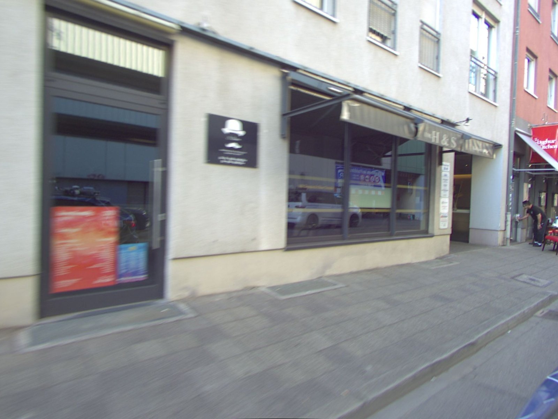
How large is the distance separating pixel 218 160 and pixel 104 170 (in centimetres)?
131

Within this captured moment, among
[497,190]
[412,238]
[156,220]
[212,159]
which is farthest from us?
[497,190]

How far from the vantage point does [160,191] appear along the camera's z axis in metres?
4.13

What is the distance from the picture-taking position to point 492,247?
1011 centimetres

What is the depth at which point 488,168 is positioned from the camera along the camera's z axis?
11.0 metres

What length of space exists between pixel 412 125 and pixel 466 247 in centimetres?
605

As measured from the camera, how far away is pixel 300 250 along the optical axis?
5.45m

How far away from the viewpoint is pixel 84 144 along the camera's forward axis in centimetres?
1395

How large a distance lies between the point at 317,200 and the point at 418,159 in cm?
282

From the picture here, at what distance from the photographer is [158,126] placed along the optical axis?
411cm

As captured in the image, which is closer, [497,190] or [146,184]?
[146,184]

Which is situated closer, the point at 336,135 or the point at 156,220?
the point at 156,220

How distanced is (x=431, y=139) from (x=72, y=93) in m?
4.89

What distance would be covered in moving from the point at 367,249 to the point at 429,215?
2591 millimetres

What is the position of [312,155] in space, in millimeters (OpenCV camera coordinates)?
(1045, -1617, 10843)

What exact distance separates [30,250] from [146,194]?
1.24 m

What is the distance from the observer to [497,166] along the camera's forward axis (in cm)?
1076

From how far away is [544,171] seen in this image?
11.8 m

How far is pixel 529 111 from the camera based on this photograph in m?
11.8

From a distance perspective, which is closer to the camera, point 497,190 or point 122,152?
point 122,152

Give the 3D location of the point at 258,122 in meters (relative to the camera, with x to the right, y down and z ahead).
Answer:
(-0.29, -1.16, 4.75)

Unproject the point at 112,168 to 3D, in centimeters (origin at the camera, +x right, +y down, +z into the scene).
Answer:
(-181, -43, 377)

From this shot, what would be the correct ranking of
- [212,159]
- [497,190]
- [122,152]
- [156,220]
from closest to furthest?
[122,152] < [156,220] < [212,159] < [497,190]
